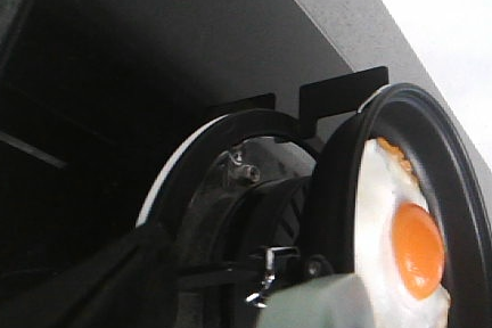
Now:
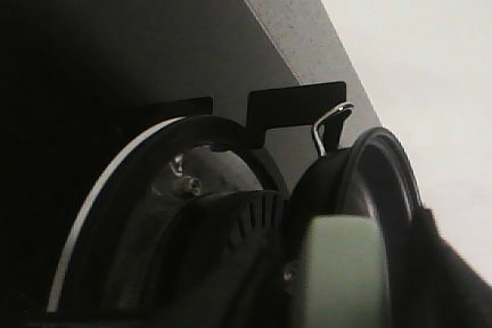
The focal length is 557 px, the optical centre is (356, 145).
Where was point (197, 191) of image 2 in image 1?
[256, 178]
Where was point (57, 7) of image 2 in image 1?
[120, 20]
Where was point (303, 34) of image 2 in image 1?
[362, 31]
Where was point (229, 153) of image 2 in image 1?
[291, 143]
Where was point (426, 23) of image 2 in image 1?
[486, 8]
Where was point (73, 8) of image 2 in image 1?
[134, 20]
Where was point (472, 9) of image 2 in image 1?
out of view
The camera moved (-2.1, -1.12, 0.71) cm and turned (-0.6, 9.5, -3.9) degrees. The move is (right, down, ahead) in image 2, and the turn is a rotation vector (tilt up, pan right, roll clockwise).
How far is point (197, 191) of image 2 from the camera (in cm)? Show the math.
Match in image 1: (256, 178)
Lens distortion: small
Without the rotation = (256, 178) rotated by (0.6, -9.5, 3.9) degrees = (155, 163)
Shift in x = 155 - 197 = -42 px
Pixels from centre = 155 - 356 = -201 px
Depth = (focal length × move right - pixels from centre × move ahead) / shift = (557 × (-2.1) - (-201) × 0.71) / (-42) = (-1169.7 - (-142.71)) / (-42) = -1026.99 / (-42) = 24.5 cm
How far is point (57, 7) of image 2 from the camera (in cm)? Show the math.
Match in image 1: (120, 20)
Lens distortion: small
Without the rotation = (120, 20) rotated by (0.6, -9.5, 3.9) degrees = (11, -18)
Shift in x = 11 - 57 = -46 px
Pixels from centre = 11 - 356 = -345 px
Depth = (focal length × move right - pixels from centre × move ahead) / shift = (557 × (-2.1) - (-345) × 0.71) / (-46) = (-1169.7 - (-244.95)) / (-46) = -924.75 / (-46) = 20.1 cm
